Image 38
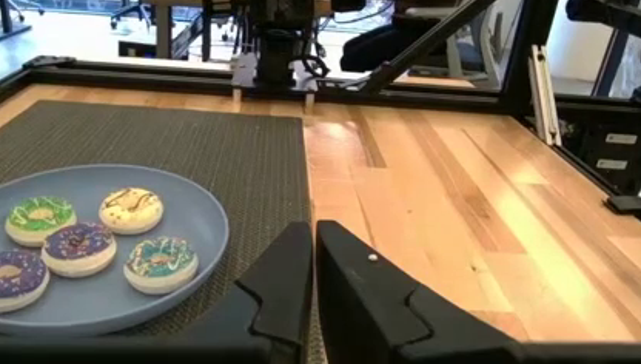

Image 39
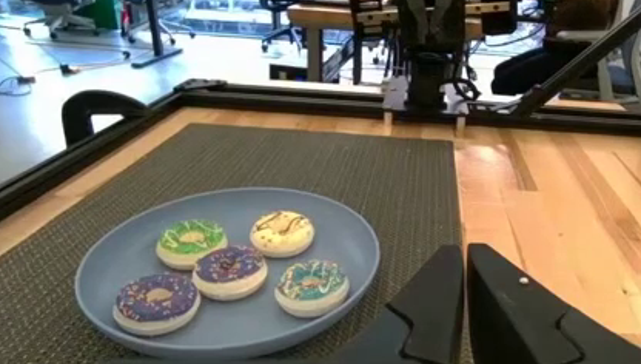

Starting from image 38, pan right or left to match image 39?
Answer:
left
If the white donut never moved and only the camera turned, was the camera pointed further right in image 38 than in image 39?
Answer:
yes
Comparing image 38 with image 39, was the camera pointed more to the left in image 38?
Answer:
no
